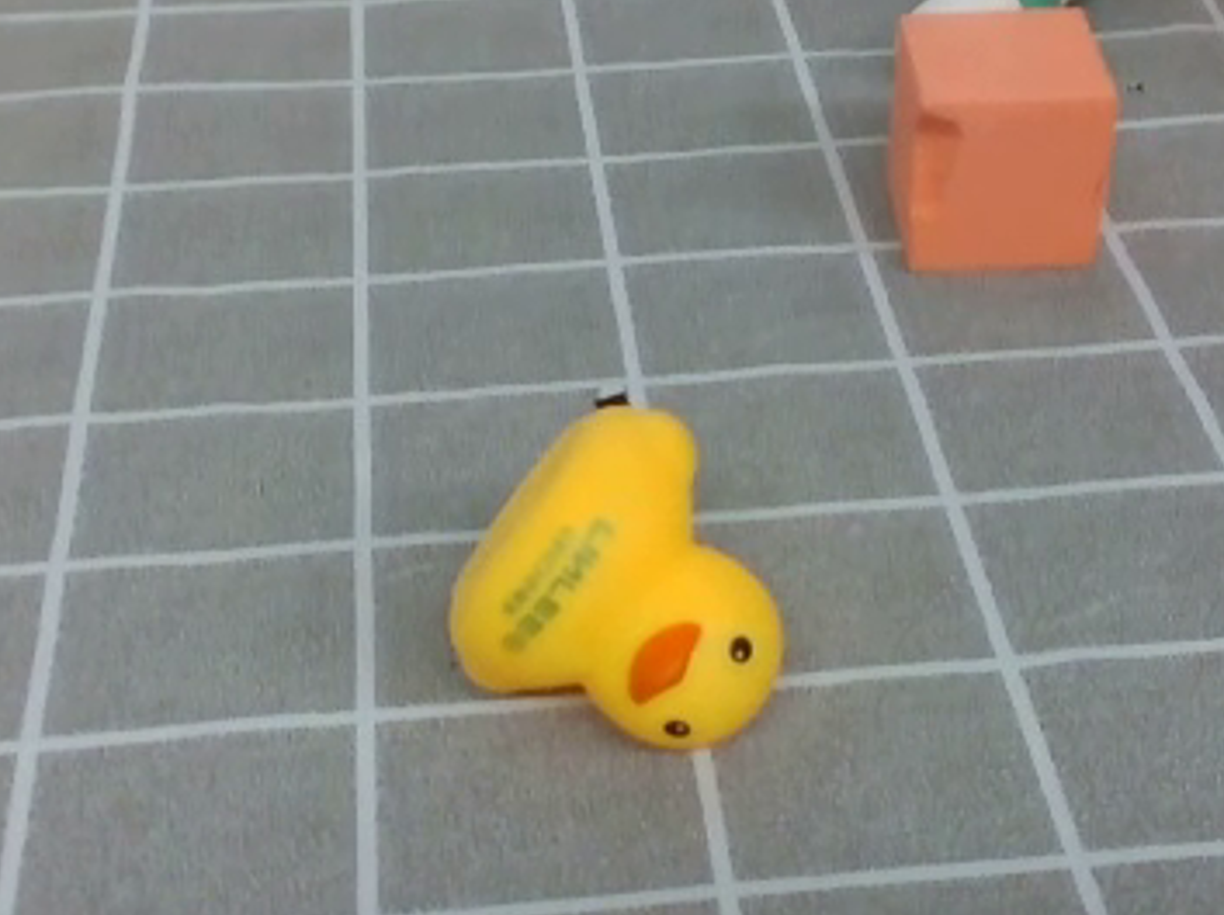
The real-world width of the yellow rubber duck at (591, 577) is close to 4.3cm.
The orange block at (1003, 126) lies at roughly 38.9cm from the camera.
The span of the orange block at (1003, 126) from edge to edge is 4.1cm.
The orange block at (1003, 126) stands 3.7cm high.
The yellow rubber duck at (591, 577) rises 4.0cm from the work surface.
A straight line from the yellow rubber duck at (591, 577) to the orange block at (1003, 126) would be 15.0cm long.
